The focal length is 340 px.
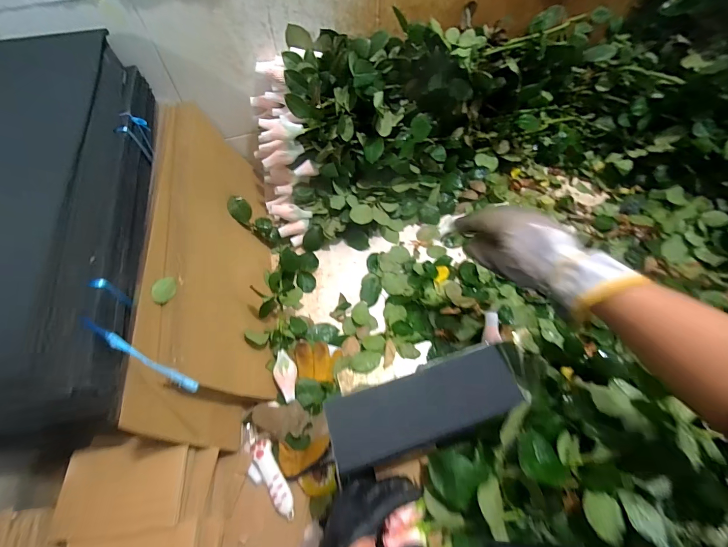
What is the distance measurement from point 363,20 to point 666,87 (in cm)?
63.1

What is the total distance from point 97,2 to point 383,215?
57.5 cm

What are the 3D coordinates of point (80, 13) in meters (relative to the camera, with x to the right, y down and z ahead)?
(-0.438, -0.402, 0.525)

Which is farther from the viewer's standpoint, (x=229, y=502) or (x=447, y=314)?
(x=447, y=314)

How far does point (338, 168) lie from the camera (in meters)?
0.685

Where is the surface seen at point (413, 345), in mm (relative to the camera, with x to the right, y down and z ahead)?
(85, 123, 587)

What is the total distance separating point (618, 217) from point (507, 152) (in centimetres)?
27.1

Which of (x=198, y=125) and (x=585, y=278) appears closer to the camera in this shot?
(x=585, y=278)

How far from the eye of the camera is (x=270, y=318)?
0.631m

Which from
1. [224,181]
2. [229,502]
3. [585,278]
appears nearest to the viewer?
[585,278]

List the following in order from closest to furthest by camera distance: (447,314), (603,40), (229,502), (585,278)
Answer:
(585,278) → (229,502) → (447,314) → (603,40)

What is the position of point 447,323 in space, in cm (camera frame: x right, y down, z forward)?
(15.0, 8.9, 60.8)

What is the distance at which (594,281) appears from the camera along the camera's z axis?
34.3 centimetres

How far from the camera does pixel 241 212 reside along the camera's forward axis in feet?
2.181

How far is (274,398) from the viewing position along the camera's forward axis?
21.61 inches

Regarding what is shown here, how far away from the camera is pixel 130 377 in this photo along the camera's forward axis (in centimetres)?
34.3

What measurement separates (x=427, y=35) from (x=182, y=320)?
64.9 centimetres

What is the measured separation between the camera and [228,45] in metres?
0.629

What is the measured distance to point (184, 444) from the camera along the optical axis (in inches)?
16.31

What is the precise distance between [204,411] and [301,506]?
199 millimetres

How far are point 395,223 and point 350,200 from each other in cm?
11.3

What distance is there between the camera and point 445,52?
25.38 inches

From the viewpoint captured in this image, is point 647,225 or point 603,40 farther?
point 603,40
